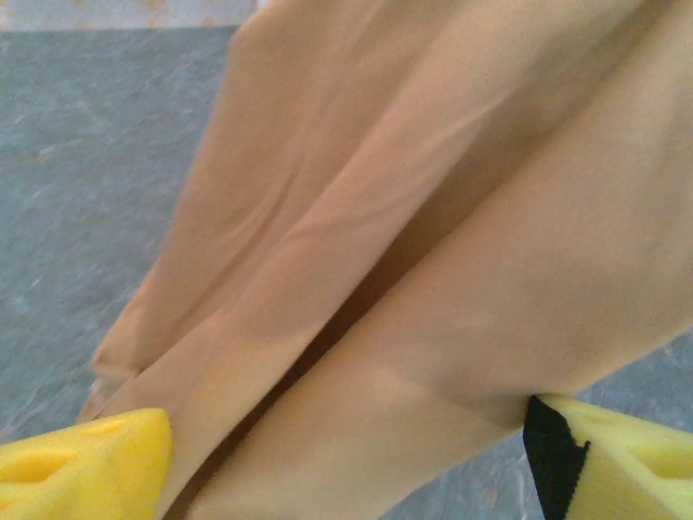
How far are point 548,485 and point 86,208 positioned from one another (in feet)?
1.05

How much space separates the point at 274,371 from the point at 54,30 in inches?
18.07

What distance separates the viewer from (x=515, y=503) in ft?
0.93

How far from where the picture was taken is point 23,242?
0.27 m

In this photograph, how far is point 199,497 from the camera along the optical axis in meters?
0.11

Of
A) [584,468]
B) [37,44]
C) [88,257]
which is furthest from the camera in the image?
[37,44]

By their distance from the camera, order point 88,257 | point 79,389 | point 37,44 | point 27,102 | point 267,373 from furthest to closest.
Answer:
1. point 37,44
2. point 27,102
3. point 88,257
4. point 79,389
5. point 267,373

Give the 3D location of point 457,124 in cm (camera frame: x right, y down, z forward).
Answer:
(2.3, -2.7, 8.3)

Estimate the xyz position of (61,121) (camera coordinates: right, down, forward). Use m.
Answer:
(-0.222, -0.111, 0.335)

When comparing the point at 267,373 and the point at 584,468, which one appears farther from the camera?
the point at 267,373

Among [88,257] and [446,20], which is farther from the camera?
[88,257]

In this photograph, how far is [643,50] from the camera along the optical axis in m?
0.08

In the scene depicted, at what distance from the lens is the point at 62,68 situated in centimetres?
37.0

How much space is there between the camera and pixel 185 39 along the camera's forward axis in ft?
1.51

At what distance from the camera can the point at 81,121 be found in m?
0.34

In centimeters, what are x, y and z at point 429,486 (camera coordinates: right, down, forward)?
(5.6, 14.4, 27.0)

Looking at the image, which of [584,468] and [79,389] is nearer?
[584,468]

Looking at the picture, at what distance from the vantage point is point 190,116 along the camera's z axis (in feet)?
1.28

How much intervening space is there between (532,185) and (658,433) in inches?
1.92

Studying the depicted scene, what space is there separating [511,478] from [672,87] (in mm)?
290

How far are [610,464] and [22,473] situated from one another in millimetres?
91

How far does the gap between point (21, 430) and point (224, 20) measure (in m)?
0.47

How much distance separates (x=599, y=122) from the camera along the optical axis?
81mm
